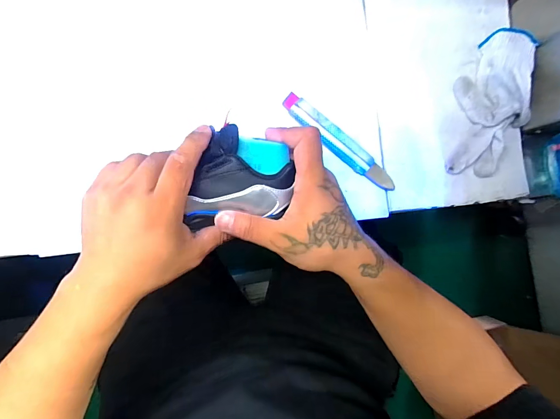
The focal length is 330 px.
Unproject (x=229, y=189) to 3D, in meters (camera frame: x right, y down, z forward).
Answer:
(-0.046, -0.018, 0.300)

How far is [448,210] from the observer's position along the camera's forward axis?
1159 mm

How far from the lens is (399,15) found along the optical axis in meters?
0.419

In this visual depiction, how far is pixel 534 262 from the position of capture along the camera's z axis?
113.1 centimetres

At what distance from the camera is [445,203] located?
0.425 metres

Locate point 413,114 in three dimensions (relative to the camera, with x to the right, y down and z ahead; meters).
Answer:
(0.168, -0.119, 0.416)

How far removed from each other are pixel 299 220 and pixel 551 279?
3.882ft

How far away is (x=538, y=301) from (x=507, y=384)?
1.103 meters

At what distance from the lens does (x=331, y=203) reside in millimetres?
291

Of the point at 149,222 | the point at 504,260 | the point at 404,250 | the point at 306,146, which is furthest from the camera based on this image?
the point at 504,260

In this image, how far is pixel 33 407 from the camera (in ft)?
0.837

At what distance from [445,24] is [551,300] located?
3.555 ft

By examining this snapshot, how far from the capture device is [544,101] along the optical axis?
0.417m

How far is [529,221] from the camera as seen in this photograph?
3.635 ft

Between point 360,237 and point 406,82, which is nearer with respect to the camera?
point 360,237

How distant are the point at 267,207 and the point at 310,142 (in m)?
0.071

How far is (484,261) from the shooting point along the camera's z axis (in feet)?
4.378

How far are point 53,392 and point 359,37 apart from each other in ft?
1.572

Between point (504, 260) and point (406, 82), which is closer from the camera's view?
point (406, 82)

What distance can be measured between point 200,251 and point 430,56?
0.375 metres

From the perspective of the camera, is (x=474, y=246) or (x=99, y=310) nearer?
(x=99, y=310)

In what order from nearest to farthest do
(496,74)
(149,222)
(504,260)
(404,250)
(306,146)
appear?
(149,222) → (306,146) → (496,74) → (404,250) → (504,260)

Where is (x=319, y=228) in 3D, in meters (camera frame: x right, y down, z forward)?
(0.035, 0.017, 0.289)
